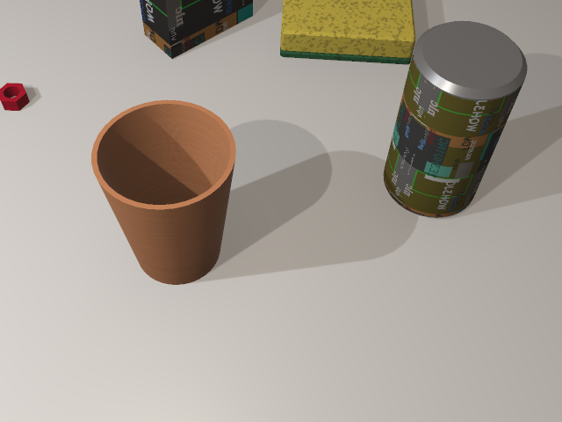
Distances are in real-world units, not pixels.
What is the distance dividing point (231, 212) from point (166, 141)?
0.260ft

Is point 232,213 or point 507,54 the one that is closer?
point 507,54

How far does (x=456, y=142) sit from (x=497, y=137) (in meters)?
0.031

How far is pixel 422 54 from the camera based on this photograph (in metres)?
0.405

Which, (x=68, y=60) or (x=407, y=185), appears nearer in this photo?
(x=407, y=185)

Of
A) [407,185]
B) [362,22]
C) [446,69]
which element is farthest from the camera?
[362,22]

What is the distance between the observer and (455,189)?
0.458 m

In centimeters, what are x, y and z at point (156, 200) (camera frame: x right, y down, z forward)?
(-8.1, -0.7, 46.0)

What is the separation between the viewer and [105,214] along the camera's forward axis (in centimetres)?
47.9

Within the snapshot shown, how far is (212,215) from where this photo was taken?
15.45 inches

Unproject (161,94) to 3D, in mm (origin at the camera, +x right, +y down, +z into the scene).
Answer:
(-93, -91, 548)

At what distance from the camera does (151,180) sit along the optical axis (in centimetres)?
44.6

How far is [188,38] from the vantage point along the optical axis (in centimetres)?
56.7

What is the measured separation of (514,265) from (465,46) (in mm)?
152

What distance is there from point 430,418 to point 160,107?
0.238m

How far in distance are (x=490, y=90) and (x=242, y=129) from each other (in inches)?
7.91

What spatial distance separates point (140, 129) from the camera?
0.415m

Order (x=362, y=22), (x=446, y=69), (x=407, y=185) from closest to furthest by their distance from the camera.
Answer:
(x=446, y=69) → (x=407, y=185) → (x=362, y=22)

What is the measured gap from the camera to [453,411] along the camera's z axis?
1.337ft

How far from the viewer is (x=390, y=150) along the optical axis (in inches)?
18.80

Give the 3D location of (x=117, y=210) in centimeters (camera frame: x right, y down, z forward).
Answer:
(-8.9, 0.0, 38.3)

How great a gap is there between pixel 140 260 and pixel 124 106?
0.503ft
